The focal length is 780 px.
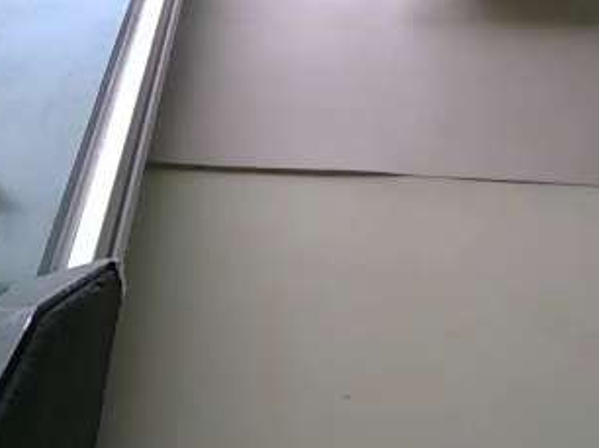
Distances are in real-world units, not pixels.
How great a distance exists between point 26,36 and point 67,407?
195 millimetres

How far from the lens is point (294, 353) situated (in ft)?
0.766

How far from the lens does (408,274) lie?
0.259m

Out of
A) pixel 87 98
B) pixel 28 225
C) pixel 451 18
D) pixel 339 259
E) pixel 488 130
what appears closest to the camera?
pixel 28 225

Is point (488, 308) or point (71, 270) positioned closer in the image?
point (71, 270)

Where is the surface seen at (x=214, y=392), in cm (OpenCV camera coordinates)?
(-2.5, 4.9, 22.3)

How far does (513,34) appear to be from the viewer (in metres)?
0.396

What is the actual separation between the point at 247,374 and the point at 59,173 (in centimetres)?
8.1

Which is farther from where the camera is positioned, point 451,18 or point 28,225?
point 451,18

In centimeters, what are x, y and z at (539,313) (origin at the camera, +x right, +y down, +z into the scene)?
(7.6, 2.9, 24.2)

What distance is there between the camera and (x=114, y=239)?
0.189 meters

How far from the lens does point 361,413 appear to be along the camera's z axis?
0.704ft

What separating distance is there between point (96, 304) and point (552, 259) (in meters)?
0.202

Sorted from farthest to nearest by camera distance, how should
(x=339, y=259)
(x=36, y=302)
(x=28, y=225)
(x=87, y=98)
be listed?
(x=339, y=259) > (x=87, y=98) > (x=28, y=225) > (x=36, y=302)

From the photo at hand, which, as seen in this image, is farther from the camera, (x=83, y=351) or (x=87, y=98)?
(x=87, y=98)

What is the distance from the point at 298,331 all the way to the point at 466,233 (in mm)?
75

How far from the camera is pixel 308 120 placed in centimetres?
33.5

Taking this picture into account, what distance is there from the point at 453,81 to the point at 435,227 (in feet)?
0.357

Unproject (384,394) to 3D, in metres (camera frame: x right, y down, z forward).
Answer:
(0.025, 0.049, 0.220)

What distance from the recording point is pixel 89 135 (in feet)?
0.671

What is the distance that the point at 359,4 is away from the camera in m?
0.427

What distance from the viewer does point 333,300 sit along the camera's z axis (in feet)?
0.821

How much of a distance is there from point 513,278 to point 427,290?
0.030 meters
